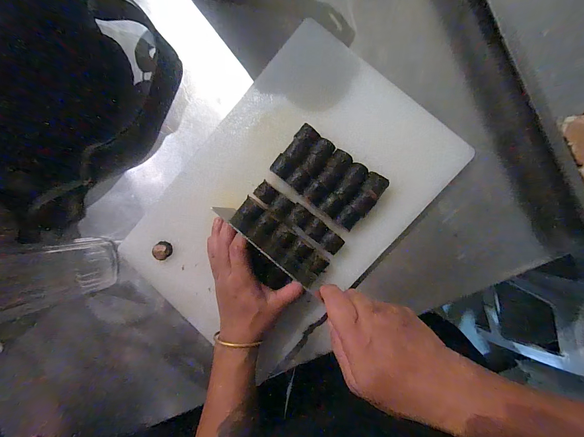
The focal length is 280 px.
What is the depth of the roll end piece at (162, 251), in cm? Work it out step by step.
Endpoints: (151, 251), (172, 251)
Actual size ≈ 3.3 cm
Size in the image = 172 - 151 = 21 px
Depth = focal length * actual size / size in the image = 280 * 3.3 / 21 = 44.0 cm
